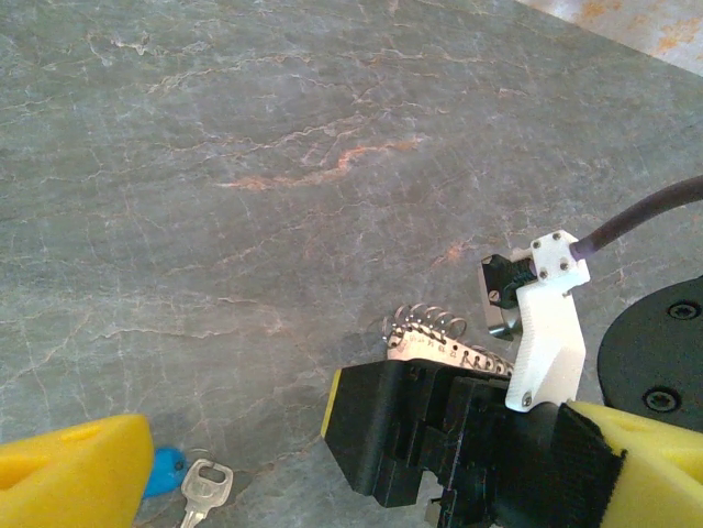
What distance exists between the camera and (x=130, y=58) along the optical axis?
29.6 cm

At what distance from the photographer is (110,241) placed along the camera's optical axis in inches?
9.89

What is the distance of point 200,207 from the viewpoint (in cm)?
27.9

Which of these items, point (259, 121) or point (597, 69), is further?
point (597, 69)

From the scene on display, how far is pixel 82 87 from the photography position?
0.906 ft

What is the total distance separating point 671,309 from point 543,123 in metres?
0.401

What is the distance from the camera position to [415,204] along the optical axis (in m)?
0.348

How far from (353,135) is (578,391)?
0.902 feet

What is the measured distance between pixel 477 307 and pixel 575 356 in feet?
0.488

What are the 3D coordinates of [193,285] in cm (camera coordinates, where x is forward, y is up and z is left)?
(26.1, -1.2, 9.2)

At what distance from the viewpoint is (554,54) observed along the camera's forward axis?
50.7 cm

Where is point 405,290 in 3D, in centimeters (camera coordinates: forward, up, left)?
(31.7, -1.9, -4.4)

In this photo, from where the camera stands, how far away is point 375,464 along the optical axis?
18.5 centimetres

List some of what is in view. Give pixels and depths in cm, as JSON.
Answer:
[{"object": "keys", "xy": [207, 496], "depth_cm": 22.5}, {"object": "worktop", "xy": [221, 165], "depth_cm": 29.4}]

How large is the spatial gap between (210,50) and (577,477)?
1.139ft

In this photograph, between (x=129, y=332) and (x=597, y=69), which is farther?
(x=597, y=69)

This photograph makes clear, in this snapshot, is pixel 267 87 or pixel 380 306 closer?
pixel 380 306

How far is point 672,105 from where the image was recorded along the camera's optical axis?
577mm
